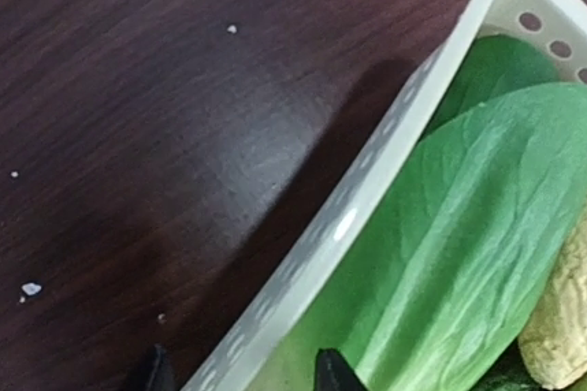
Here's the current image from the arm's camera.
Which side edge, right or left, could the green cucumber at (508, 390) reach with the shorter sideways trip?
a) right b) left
a)
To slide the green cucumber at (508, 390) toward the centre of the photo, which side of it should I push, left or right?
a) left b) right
b)
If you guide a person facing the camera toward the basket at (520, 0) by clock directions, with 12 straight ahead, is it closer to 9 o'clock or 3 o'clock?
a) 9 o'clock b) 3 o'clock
a)
